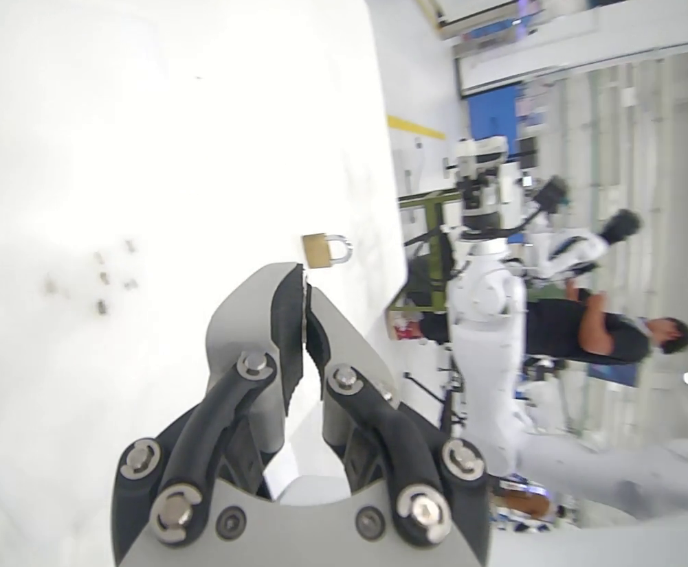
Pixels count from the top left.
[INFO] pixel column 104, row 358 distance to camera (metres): 0.193
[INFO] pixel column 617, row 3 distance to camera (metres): 4.000
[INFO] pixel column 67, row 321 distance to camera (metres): 0.174
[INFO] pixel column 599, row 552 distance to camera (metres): 0.313
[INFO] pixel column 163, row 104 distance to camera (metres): 0.241
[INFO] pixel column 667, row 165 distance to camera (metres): 4.245
